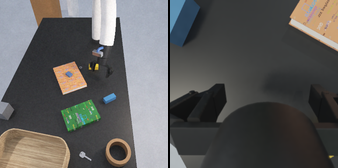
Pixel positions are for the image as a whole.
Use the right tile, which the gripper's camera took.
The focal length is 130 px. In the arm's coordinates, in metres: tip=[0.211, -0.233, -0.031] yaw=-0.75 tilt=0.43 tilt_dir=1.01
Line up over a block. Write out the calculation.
Block: at (176, 20)
Spot straight below the gripper: (269, 92)
Error right in the picture ≈ -0.122 m
Error up in the picture ≈ 0.093 m
Picture right, in the arm's axes = (cos(yaw), sin(yaw)) = (cos(-0.75), sin(-0.75)) = (0.732, -0.682)
Picture up, in the arm's axes = (-sin(yaw), cos(yaw)) = (0.682, 0.732)
Move = error right × picture right + error up × picture up = -0.122 × (0.732, -0.682) + 0.093 × (0.682, 0.732) = (-0.026, 0.151) m
Target = tip + move = (0.211, -0.233) + (-0.026, 0.151) = (0.185, -0.082) m
Distance to move = √((-0.026)² + 0.151²) = 0.153 m
Already lined up (within 0.02 m)? 0.153 ≥ 0.02, so no
